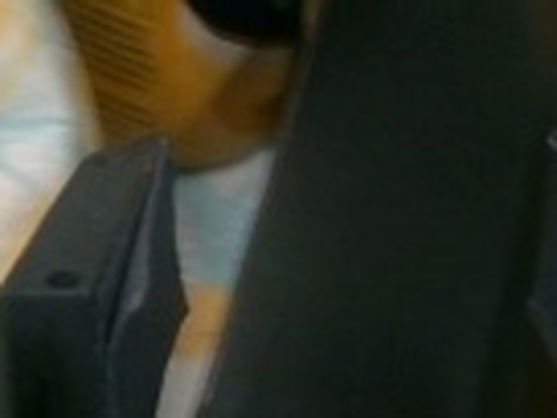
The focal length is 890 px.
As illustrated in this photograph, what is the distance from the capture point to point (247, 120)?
203mm

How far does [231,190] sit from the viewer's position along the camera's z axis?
0.21 m

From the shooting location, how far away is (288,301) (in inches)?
5.46

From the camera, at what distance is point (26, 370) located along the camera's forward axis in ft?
0.24

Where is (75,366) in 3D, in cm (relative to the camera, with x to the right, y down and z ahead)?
(-1.7, 1.3, 7.5)

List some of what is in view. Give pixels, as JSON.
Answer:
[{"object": "black pack", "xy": [411, 227]}]

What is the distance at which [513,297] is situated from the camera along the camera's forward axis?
137mm

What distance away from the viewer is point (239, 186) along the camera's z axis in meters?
0.21

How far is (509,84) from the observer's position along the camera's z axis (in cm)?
16.7

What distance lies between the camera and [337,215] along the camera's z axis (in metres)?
0.15

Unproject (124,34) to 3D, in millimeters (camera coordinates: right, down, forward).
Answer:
(-31, -35, 178)
